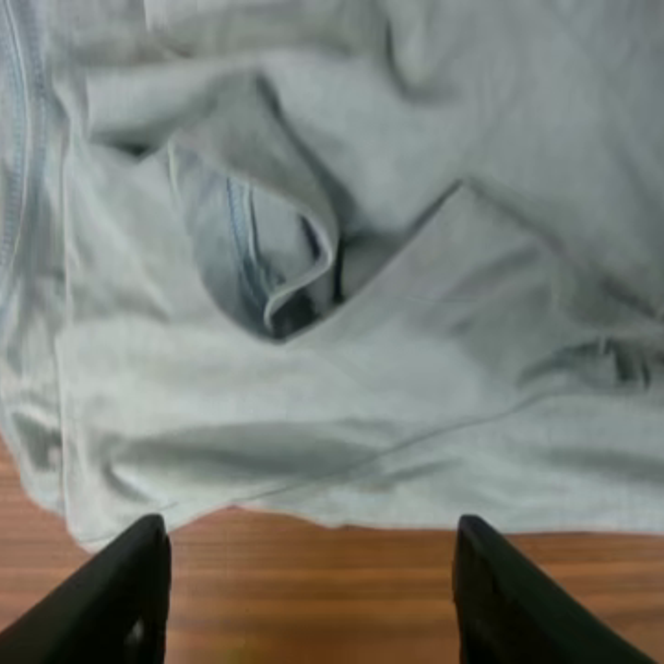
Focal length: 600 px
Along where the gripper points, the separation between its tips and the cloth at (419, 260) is 0.122 m.
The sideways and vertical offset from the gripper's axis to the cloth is 0.035 m right and 0.005 m up.
